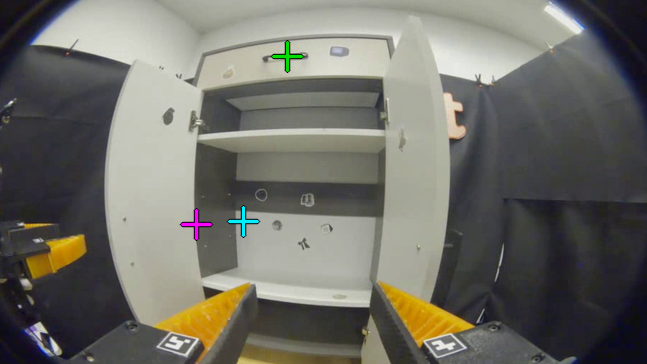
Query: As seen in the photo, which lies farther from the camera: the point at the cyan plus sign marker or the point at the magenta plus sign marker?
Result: The farther one is the point at the cyan plus sign marker.
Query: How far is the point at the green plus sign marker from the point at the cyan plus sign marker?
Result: Just about 370mm.
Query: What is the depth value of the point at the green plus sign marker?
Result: 272mm.
